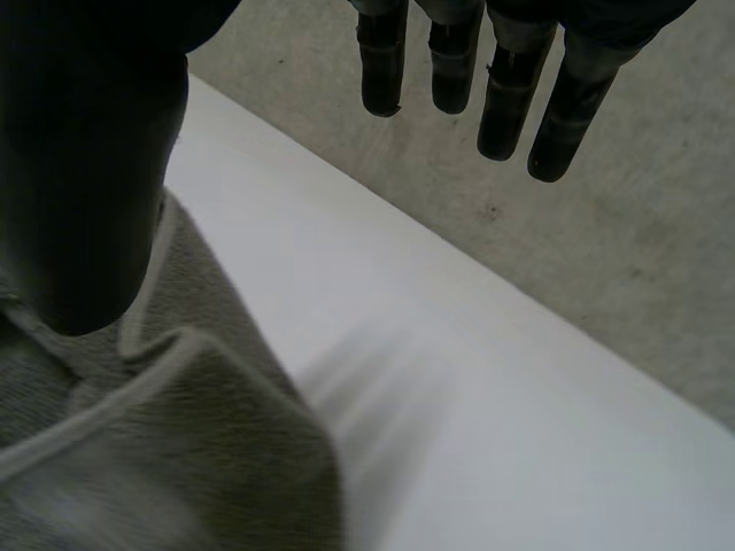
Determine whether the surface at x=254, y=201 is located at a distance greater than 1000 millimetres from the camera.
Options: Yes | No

No

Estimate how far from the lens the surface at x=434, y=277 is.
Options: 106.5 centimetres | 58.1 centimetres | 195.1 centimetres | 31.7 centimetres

58.1 centimetres

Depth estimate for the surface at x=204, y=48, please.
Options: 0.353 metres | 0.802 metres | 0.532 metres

0.802 metres

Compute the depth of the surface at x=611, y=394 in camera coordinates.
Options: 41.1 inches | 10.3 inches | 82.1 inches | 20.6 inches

20.6 inches

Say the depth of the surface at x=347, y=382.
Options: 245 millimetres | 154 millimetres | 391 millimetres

391 millimetres

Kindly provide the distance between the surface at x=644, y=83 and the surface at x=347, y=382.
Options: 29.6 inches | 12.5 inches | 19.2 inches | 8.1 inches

19.2 inches

